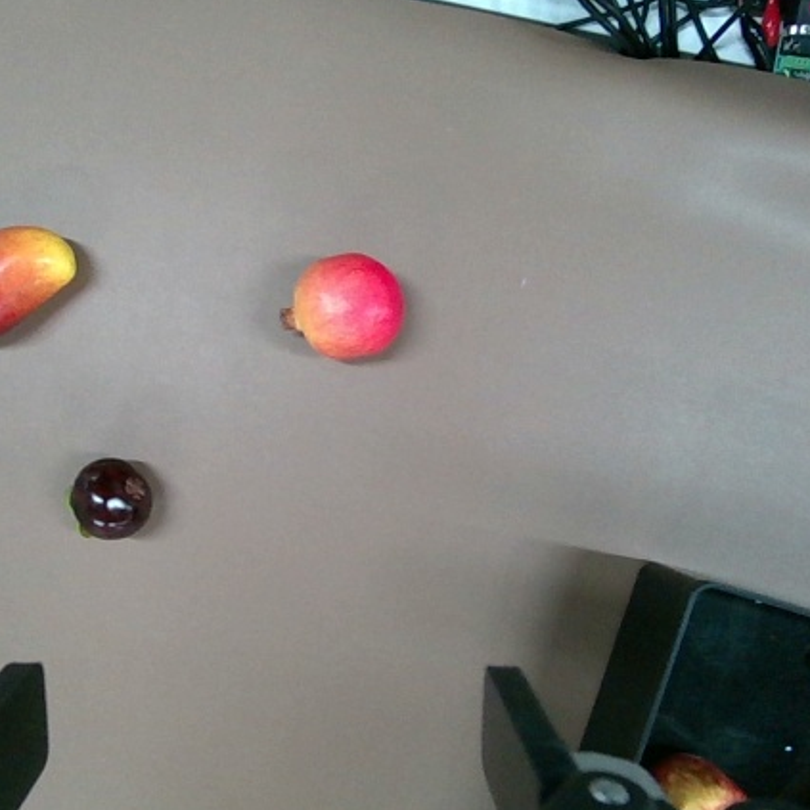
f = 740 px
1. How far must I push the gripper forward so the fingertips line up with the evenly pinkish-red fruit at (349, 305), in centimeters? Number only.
34.8
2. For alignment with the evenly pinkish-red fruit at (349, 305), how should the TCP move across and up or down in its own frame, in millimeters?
right 36 / up 112
